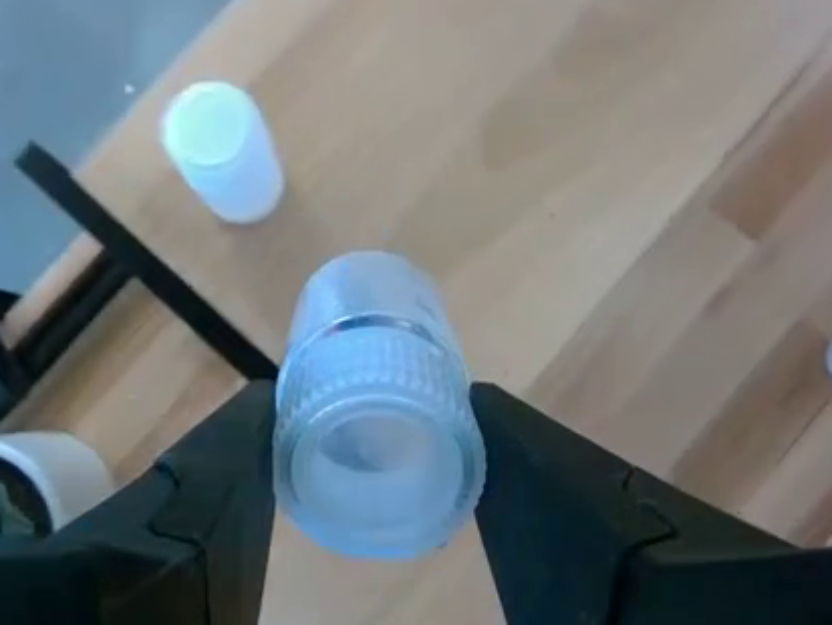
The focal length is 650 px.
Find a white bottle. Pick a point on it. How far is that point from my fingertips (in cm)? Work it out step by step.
Where the fingertips would meet: at (382, 415), depth ≈ 11.0 cm
White bottle: at (377, 414), depth ≈ 9.2 cm
Forward = object depth - fingertip depth = 9.2 - 11.0 = -1.8 cm
Right of the fingertips ≈ -0.2 cm
Down from the fingertips ≈ -0.3 cm
Total distance = sqrt(forward^2 + right^2 + down^2) = sqrt((-1.8)^2 + (-0.2)^2 + (-0.3)^2) = 1.8 cm
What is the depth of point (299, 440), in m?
0.092
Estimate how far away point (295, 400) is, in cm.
9.6
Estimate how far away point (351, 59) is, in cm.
26.5
